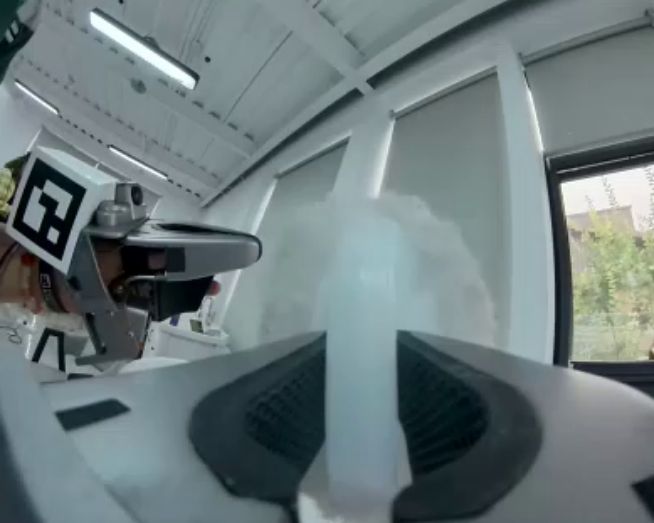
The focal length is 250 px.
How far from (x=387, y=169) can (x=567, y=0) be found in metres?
1.348

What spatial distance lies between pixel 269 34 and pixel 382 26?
0.864 m

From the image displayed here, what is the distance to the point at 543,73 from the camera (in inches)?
27.61

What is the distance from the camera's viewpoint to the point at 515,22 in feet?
2.159

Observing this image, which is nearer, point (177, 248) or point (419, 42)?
point (177, 248)

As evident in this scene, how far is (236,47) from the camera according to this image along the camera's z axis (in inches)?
62.51

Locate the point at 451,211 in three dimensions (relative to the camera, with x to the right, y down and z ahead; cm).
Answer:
(52.4, -19.9, 97.0)

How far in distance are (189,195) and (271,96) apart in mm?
4050

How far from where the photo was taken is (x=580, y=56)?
0.540 metres

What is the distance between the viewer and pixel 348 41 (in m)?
1.317

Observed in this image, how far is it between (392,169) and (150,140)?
4127 mm

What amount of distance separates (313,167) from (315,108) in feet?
1.799

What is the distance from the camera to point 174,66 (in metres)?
1.509

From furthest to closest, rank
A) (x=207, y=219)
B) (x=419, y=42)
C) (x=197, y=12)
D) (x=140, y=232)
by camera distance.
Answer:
(x=207, y=219) > (x=197, y=12) > (x=419, y=42) > (x=140, y=232)

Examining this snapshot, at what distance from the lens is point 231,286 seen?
2.512 meters

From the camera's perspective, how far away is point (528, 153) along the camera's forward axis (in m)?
0.560

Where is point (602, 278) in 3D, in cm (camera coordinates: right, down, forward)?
(90.1, 12.0, 56.6)

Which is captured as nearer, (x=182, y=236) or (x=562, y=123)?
(x=182, y=236)

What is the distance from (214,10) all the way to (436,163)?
197.8 cm

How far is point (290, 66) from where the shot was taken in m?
1.668

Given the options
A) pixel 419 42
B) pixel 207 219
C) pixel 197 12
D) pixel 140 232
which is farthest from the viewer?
pixel 207 219

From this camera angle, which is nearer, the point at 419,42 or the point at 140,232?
the point at 140,232

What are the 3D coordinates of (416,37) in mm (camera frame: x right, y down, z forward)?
(468, -1247, 1006)
